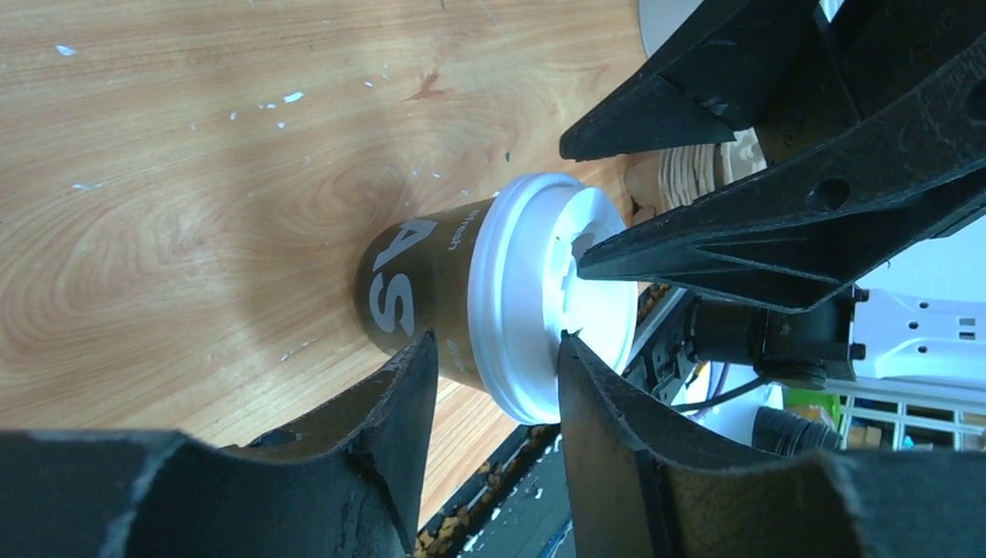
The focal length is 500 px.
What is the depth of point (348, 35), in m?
0.219
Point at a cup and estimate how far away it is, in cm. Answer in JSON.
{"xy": [501, 319], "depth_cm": 14.6}
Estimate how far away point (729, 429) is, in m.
0.639
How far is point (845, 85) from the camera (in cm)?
14.8
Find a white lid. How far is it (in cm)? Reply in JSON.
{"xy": [552, 215], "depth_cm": 15.3}
